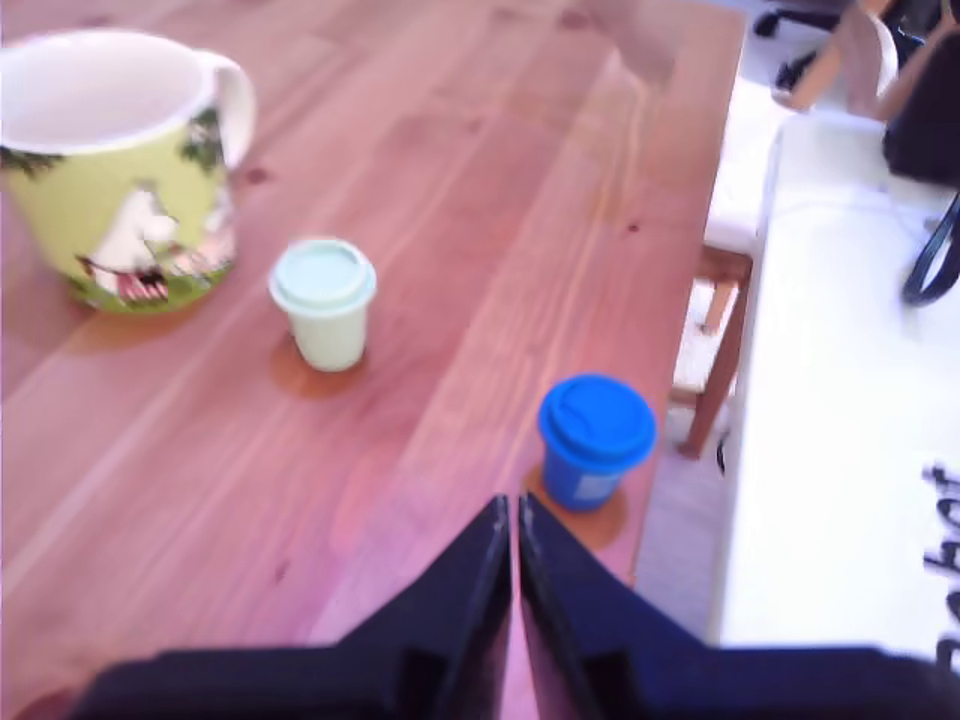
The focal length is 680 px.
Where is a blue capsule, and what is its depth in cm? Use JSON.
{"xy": [594, 438], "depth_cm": 20.2}
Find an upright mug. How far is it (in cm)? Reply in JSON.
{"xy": [111, 164], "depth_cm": 21.7}
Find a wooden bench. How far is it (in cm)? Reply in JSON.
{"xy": [450, 195], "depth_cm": 34.3}
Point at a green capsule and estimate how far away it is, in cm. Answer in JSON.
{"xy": [324, 299], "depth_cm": 23.0}
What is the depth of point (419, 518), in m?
0.23
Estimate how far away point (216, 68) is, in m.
0.28
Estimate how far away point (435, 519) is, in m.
0.23
